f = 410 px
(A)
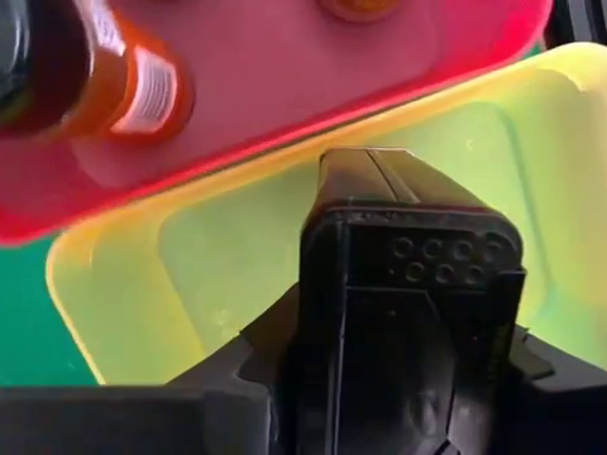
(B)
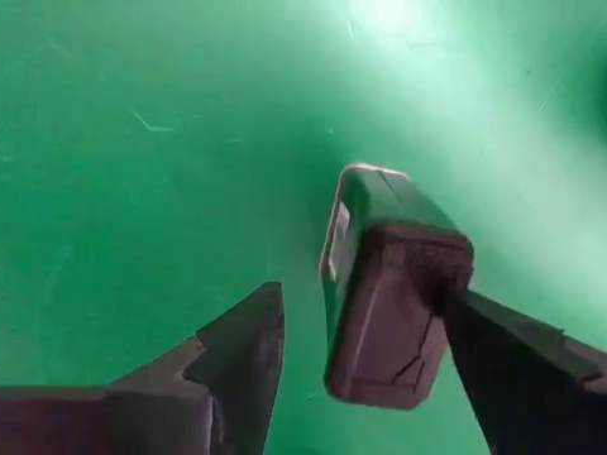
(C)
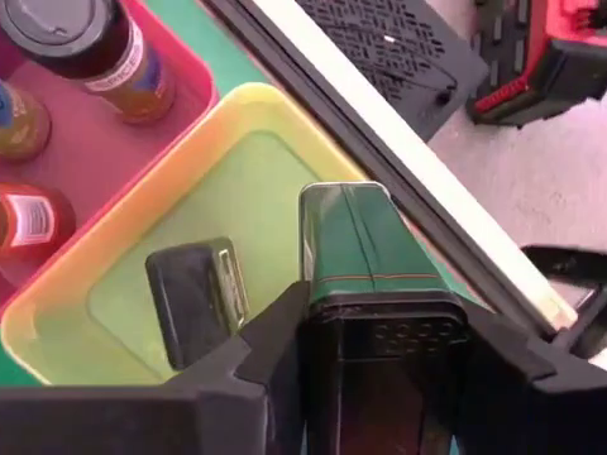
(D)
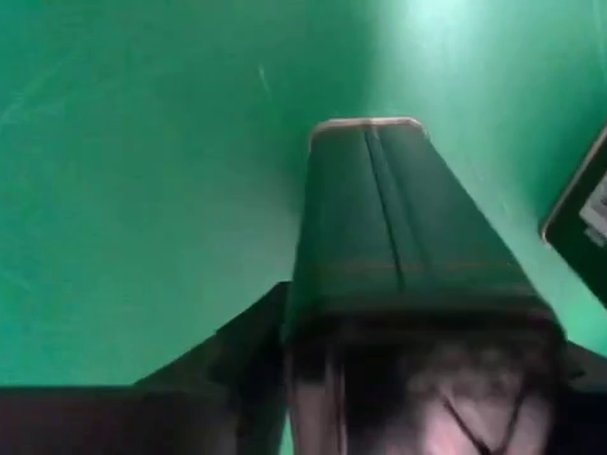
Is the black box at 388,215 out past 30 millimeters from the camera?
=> yep
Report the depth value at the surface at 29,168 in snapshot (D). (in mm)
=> 127 millimeters
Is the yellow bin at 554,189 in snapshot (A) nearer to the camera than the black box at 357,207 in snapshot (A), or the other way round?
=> the black box
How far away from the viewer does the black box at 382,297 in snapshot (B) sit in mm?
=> 104 millimeters
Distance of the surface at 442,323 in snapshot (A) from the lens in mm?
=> 63 millimeters
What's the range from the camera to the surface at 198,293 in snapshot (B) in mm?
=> 204 millimeters
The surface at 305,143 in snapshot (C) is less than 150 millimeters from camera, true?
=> nope
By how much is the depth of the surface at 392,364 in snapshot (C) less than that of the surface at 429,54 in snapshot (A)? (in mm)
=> 94 millimeters
